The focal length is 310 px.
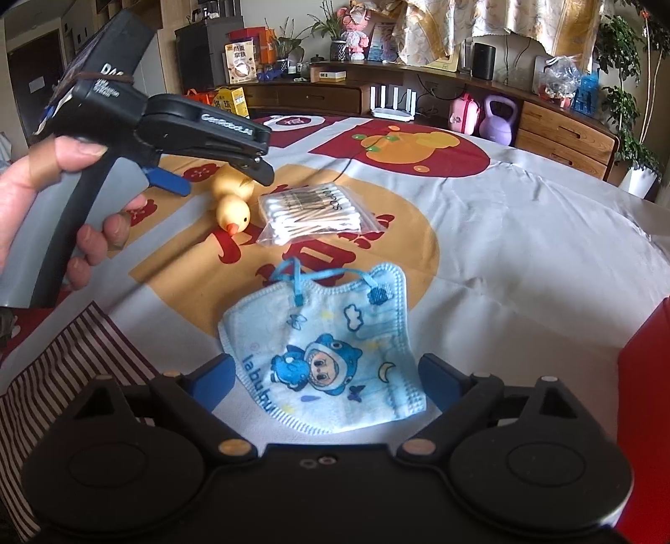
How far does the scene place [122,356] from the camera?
0.17 meters

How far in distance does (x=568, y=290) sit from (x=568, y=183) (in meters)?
0.26

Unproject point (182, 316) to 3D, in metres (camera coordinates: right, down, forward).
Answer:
(-0.096, 0.021, 0.189)

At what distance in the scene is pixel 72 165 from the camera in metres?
0.11

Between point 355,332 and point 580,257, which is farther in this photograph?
point 580,257

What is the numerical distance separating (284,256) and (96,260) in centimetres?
13.3

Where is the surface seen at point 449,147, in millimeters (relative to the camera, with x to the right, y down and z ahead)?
(173, -195, 391)

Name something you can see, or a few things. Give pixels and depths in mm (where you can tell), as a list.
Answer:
- duck (233,201): 233 mm
- red box (647,377)

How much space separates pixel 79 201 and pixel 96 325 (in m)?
0.10

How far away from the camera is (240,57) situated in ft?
5.55

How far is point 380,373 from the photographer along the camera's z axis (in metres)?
0.14

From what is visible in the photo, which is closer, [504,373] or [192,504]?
[192,504]

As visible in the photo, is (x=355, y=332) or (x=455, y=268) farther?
(x=455, y=268)

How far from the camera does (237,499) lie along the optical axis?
0.04 metres

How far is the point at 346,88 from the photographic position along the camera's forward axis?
1480mm

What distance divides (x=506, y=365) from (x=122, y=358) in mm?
235

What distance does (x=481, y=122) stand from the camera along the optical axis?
126.9 cm

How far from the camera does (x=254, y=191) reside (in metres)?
0.30
